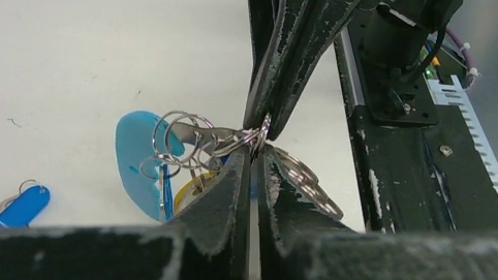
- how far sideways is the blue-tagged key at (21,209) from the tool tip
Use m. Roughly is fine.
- Left 0.17 meters
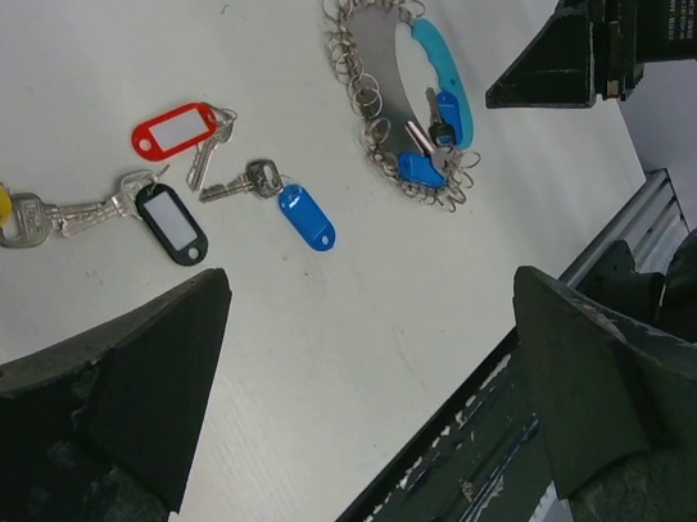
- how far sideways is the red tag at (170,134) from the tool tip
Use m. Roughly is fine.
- Left 0.11 meters
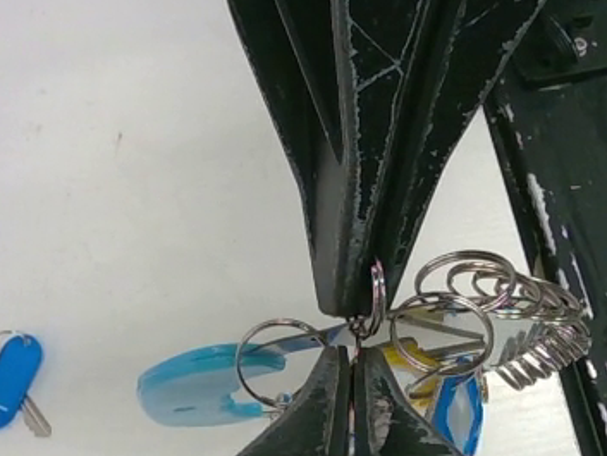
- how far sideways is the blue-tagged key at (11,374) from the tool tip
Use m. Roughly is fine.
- Left 0.17 meters
